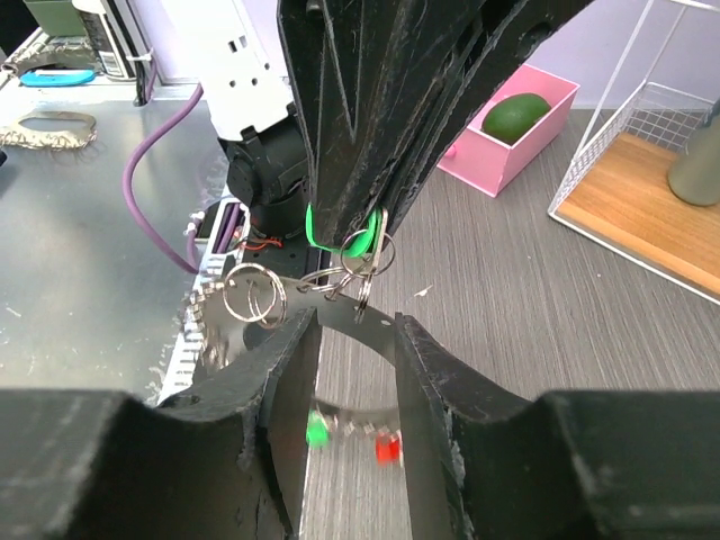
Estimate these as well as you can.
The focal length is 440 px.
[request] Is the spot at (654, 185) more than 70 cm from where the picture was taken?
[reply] Nope
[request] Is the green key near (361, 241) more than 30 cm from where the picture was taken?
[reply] Nope
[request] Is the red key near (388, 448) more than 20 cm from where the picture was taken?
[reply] Yep
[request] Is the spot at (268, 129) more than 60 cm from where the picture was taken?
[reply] Nope
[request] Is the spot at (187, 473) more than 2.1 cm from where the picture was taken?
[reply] Yep
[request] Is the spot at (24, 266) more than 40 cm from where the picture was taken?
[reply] Yep
